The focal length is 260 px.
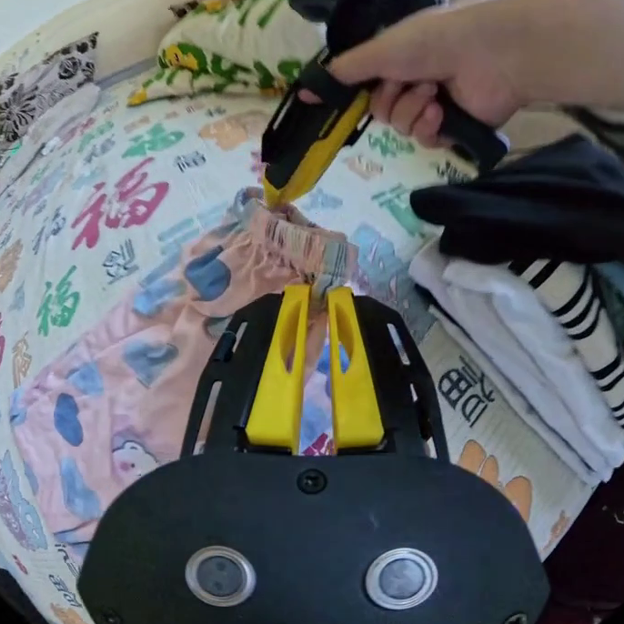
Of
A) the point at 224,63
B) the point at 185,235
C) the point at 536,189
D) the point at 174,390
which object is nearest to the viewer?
the point at 536,189

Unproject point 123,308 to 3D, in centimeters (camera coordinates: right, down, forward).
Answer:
(-26.3, 0.2, 29.9)

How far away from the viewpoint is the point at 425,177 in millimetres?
459

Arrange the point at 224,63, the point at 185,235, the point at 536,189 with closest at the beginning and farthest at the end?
the point at 536,189 → the point at 185,235 → the point at 224,63

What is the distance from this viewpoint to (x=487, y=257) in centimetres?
21.4

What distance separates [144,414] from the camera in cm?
24.6

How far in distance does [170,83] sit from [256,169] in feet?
2.228

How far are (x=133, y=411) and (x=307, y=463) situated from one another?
29.5cm

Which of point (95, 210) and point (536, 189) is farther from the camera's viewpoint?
point (95, 210)

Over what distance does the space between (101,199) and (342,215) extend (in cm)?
51.0

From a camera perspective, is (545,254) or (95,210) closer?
(545,254)

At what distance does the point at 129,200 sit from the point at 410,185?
56.5cm

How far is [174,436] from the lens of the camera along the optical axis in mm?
239

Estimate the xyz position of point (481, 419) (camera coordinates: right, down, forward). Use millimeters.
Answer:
(209, 140, 263)

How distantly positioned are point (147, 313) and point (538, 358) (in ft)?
1.532

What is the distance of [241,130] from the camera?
50.7 centimetres

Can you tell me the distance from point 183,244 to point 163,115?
615 millimetres

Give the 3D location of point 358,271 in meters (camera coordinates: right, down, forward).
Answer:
(0.064, -0.055, 0.341)

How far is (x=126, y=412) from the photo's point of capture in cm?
24.4

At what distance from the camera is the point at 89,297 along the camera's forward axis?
0.302 m

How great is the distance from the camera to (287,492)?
49mm

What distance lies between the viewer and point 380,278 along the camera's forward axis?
0.340 metres

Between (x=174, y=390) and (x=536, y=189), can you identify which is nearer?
(x=536, y=189)
